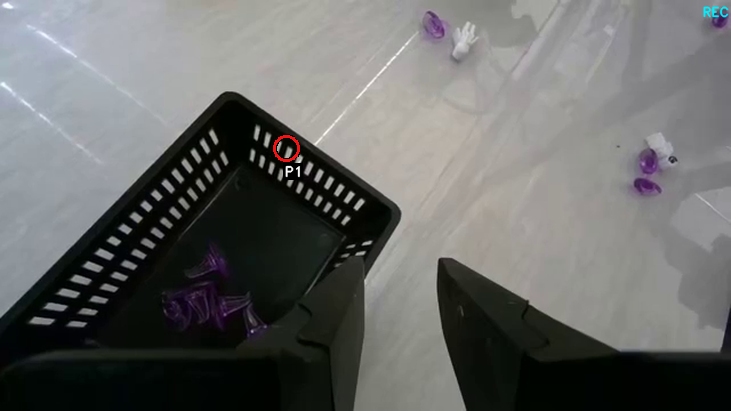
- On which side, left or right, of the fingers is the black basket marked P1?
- left
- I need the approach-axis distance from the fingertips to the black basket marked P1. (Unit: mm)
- roughly 103 millimetres
